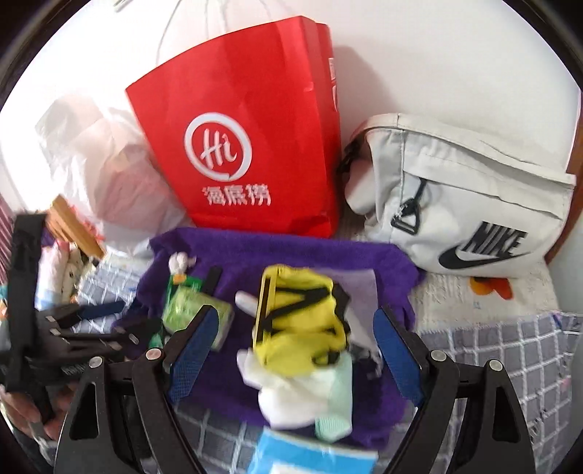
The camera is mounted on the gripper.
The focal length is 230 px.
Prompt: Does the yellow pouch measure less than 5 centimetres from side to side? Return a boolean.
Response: False

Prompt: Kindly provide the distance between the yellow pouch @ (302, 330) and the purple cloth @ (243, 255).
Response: 16.8 centimetres

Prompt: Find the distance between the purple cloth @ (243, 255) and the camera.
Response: 30.2 centimetres

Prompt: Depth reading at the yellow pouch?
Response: 16.2 centimetres

